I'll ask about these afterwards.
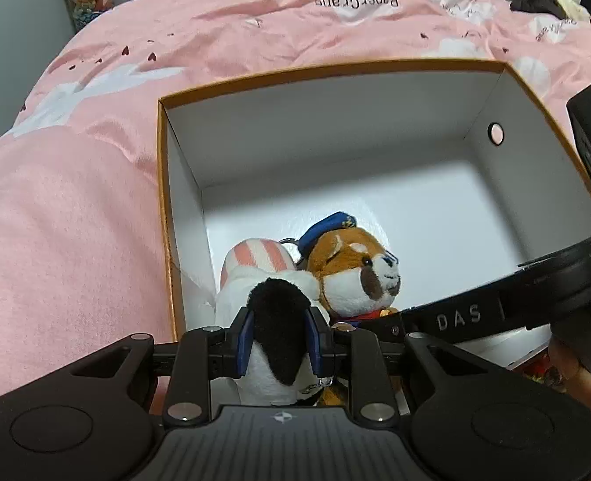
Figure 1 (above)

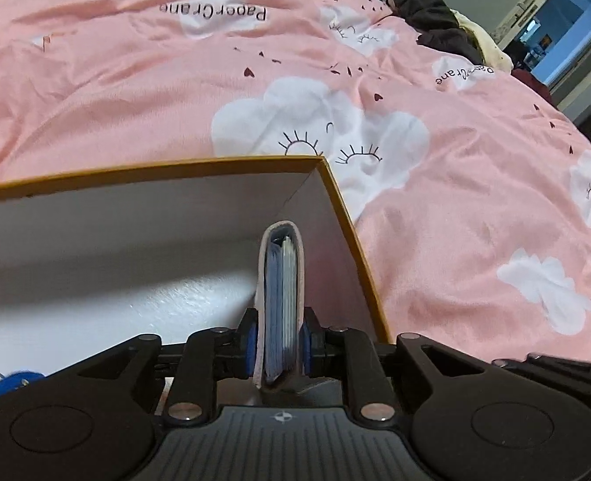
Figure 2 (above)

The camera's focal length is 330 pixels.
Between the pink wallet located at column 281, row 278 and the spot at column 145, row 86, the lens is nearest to the pink wallet located at column 281, row 278.
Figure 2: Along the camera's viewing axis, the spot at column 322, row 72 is 13.1 in out.
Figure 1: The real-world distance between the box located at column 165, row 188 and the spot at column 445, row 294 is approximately 9.2 in.
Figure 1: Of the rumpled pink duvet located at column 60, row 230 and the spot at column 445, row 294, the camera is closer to the rumpled pink duvet located at column 60, row 230.
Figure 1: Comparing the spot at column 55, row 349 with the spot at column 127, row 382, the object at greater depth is the spot at column 55, row 349.
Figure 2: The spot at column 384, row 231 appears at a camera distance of 10.1 in.
